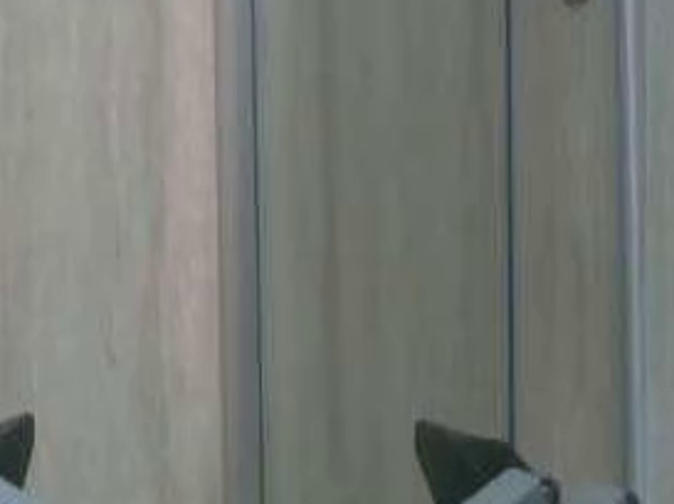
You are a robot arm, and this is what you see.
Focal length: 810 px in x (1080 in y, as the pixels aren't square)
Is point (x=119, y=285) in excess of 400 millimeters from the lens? Yes.
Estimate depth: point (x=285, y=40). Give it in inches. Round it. Approximately 35 inches.
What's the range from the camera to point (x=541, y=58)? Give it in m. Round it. Approximately 0.64 meters.
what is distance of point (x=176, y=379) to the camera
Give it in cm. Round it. Approximately 91 centimeters.
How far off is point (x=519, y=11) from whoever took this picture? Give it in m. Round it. Approximately 0.65 meters.
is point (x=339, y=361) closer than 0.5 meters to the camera No.
